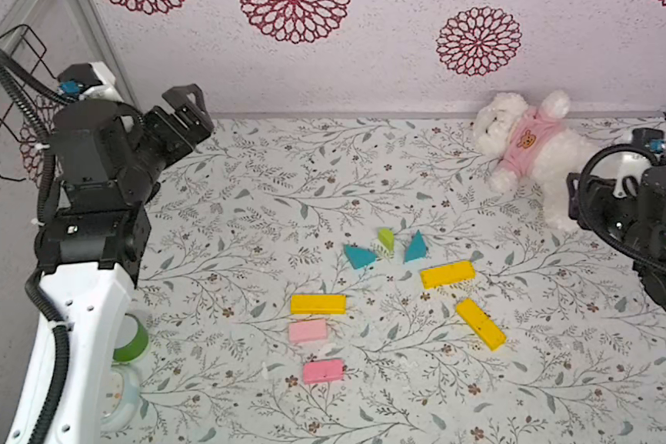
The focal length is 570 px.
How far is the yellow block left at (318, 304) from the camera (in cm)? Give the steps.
True span ≈ 10.1 cm
Edges: (288, 304), (349, 304)
Span in pixels = 349 − 288 = 61 px
Distance = focal length × true span / span in pixels = 570 × 10.1 / 61 = 94.4 cm
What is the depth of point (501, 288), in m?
0.981
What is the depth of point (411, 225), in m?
1.067
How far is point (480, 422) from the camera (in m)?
0.846
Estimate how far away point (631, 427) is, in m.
0.838
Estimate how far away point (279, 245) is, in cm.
104.1
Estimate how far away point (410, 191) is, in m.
1.118
